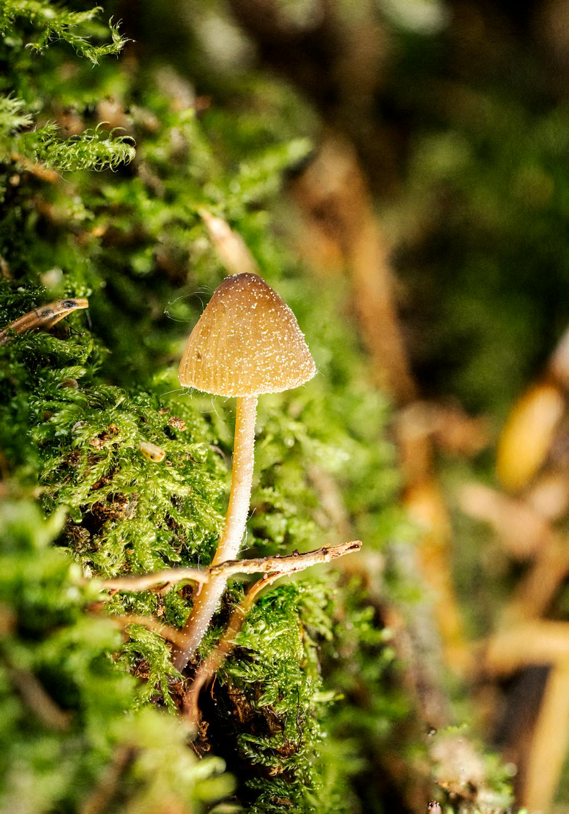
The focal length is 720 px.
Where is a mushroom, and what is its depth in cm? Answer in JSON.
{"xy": [242, 371], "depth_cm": 6.4}
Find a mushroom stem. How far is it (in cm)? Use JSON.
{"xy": [229, 530], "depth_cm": 6.5}
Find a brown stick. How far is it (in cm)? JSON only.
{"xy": [235, 569], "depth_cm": 6.0}
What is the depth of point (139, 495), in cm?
6.5
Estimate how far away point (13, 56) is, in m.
0.075
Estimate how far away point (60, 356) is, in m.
0.067
